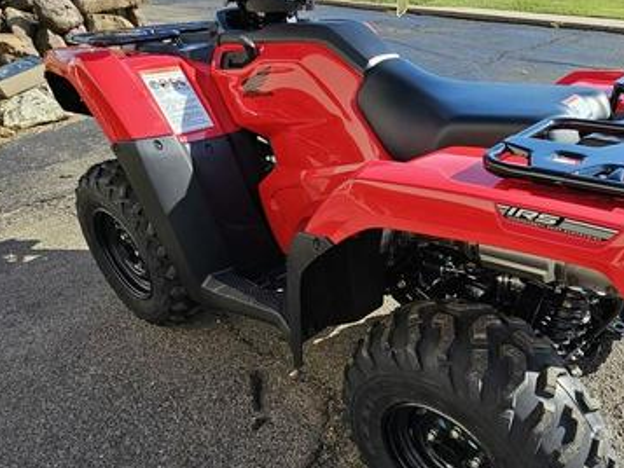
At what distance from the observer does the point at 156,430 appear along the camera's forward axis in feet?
7.18

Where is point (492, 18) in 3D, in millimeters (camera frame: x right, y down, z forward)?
(3842, -4640, 10749)

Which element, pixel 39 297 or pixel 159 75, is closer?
pixel 159 75

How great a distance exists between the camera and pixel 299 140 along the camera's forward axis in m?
2.00

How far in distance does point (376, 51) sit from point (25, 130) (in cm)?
494

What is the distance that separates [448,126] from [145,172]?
1236mm

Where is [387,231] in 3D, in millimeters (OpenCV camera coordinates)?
(234, -10, 1634)

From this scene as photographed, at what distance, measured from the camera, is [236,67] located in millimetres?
2207

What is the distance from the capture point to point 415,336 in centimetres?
141

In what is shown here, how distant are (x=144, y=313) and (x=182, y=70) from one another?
1.11m

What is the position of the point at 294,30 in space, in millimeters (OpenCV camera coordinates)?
(-56, -721, 1894)

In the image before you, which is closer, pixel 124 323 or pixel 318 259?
pixel 318 259

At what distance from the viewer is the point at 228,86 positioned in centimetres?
227

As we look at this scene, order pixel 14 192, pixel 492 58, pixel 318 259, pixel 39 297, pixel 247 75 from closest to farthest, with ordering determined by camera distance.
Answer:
1. pixel 318 259
2. pixel 247 75
3. pixel 39 297
4. pixel 14 192
5. pixel 492 58

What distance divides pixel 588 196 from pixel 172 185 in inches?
63.2

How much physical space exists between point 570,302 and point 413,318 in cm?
55

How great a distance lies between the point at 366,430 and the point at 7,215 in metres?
3.26

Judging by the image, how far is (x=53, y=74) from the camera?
2806 millimetres

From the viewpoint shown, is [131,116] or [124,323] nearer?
[131,116]

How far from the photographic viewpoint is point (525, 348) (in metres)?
1.28

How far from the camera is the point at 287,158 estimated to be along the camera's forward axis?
2088 mm

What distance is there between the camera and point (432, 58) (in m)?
7.59

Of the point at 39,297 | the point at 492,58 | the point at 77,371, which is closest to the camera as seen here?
the point at 77,371
